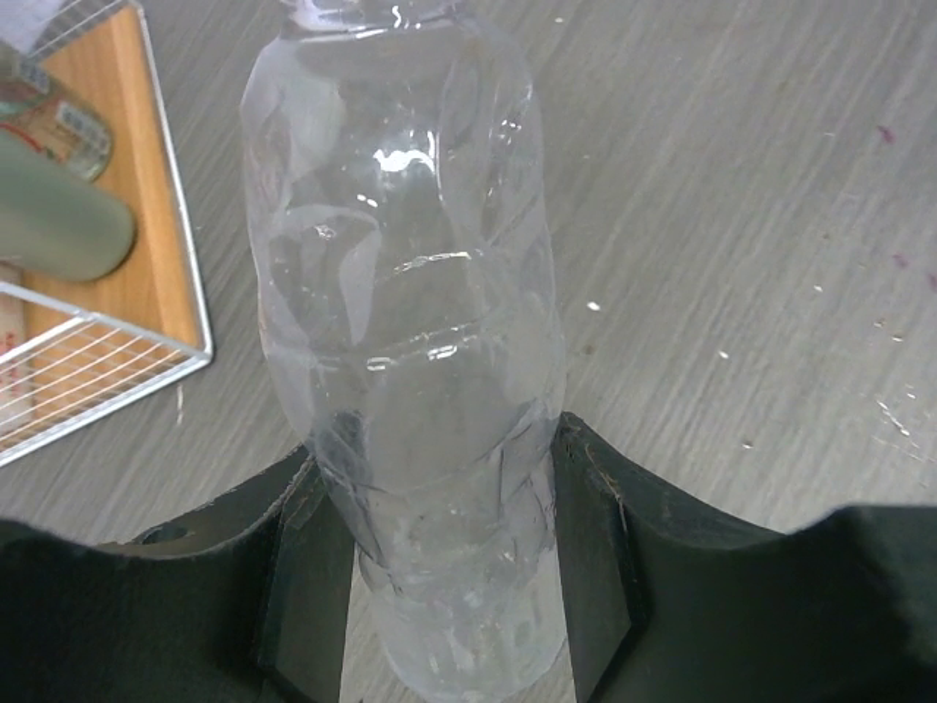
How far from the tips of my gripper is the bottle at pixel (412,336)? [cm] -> About 5.8 cm
